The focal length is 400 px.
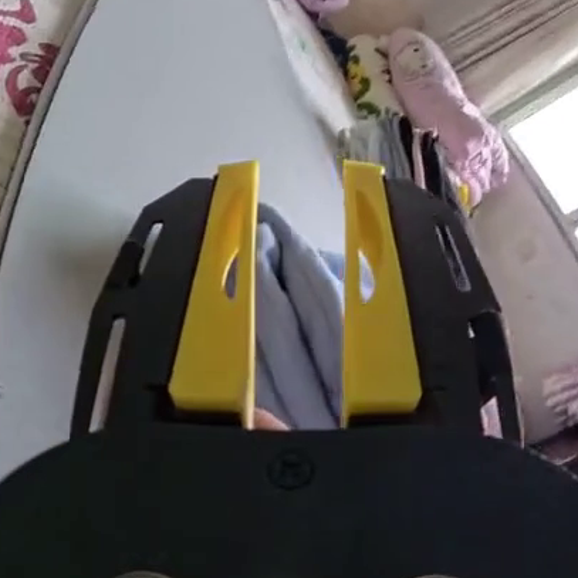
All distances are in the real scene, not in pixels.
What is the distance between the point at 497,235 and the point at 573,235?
1.304 feet

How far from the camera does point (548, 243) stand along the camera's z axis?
5.726 ft

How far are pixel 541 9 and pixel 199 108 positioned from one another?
2528mm

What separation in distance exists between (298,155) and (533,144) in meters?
2.178

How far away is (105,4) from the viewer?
0.276m

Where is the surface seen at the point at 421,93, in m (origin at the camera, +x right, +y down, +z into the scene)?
(0.584, -0.820, 1.518)

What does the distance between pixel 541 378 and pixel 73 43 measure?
201.2cm

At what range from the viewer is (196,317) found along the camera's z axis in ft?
0.266

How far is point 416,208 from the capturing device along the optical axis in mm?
98

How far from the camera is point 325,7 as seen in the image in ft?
5.520

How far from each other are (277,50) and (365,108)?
0.901m

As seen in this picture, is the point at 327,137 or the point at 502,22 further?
the point at 502,22

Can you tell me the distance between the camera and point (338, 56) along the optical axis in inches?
69.92

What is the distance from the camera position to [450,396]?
6.9 cm

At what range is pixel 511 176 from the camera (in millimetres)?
1879

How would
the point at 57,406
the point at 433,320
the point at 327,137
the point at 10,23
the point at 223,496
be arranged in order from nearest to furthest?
1. the point at 223,496
2. the point at 433,320
3. the point at 57,406
4. the point at 10,23
5. the point at 327,137

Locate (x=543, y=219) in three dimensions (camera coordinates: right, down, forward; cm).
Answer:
(129.1, -27.4, 177.5)

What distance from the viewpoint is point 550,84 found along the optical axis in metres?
1.914

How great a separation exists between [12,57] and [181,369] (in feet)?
0.842

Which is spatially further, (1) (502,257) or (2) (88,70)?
(1) (502,257)

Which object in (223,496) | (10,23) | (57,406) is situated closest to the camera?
(223,496)

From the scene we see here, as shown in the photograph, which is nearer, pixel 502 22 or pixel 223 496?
pixel 223 496

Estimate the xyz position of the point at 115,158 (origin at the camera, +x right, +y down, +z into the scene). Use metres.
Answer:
(-0.115, -0.079, 0.238)
